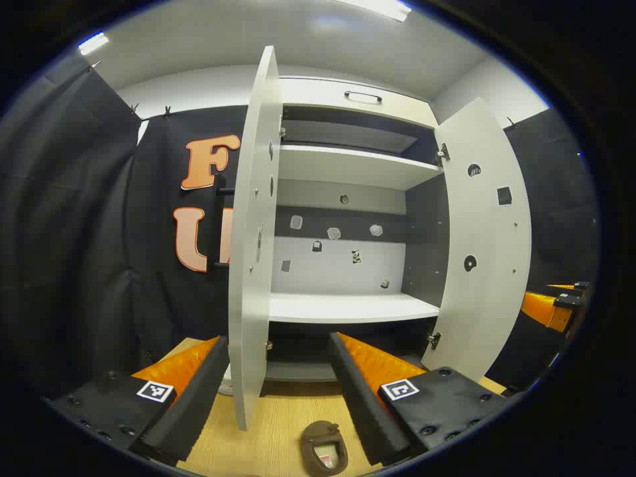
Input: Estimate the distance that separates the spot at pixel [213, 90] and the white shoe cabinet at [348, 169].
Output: Straight line: 120 centimeters.
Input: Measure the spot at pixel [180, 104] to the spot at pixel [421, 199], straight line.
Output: Around 152 centimeters.
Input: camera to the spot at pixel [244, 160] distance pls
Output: I'd estimate 21 centimeters.
